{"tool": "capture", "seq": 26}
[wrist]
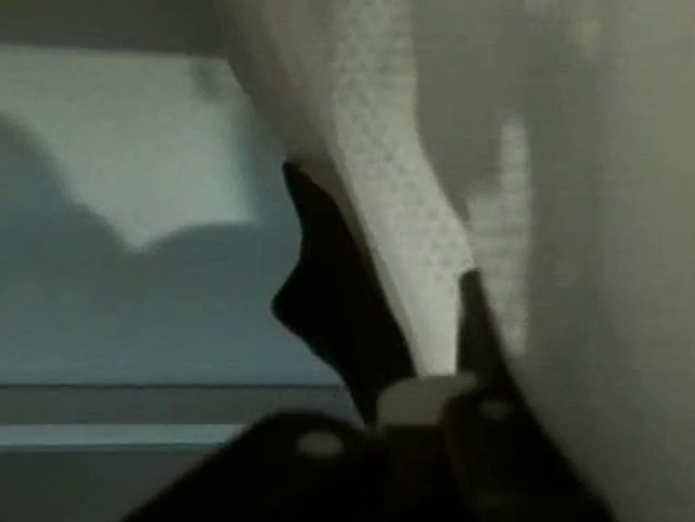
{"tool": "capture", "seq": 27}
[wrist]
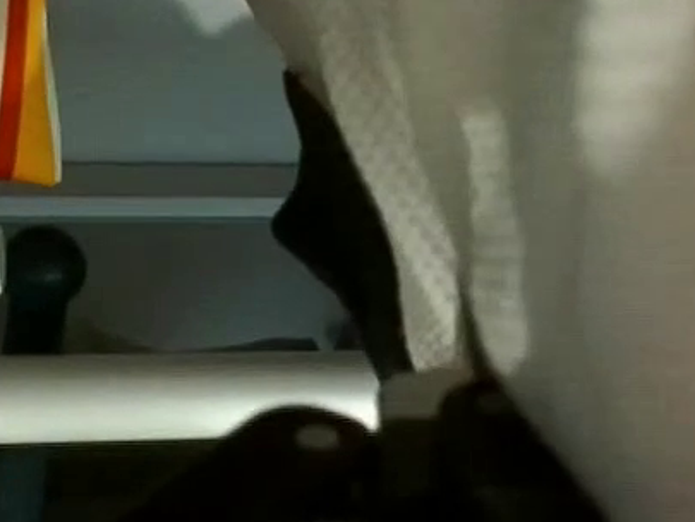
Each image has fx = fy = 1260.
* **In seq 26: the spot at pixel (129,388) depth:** 22.4 inches
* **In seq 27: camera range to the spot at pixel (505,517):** 4.0 inches
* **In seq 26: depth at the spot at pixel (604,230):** 3.8 inches
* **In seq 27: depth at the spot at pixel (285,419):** 4.9 inches
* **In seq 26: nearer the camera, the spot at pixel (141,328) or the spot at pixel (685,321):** the spot at pixel (685,321)
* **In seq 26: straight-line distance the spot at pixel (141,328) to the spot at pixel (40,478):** 3.0 inches
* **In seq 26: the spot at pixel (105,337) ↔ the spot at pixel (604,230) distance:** 18.8 inches
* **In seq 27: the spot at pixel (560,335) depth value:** 4.1 inches
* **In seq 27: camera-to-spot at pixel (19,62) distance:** 14.2 inches
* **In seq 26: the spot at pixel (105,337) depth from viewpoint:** 22.0 inches
